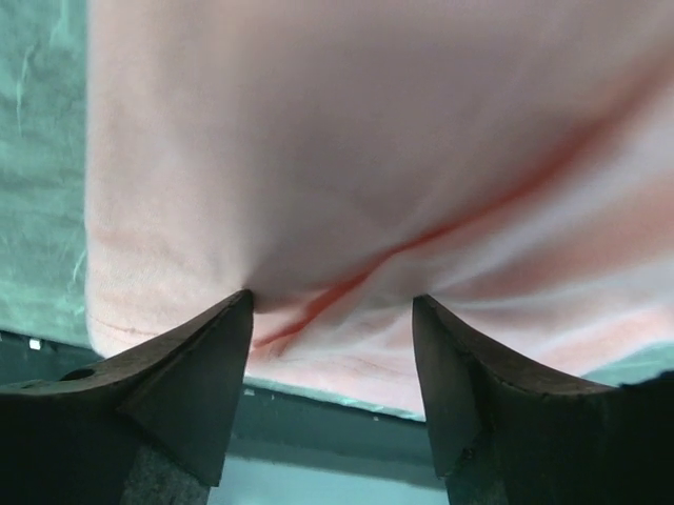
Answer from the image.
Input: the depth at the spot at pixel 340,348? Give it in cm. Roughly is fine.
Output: 16
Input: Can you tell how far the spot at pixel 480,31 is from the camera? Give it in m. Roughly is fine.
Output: 0.08
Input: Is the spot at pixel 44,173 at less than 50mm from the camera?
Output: No.
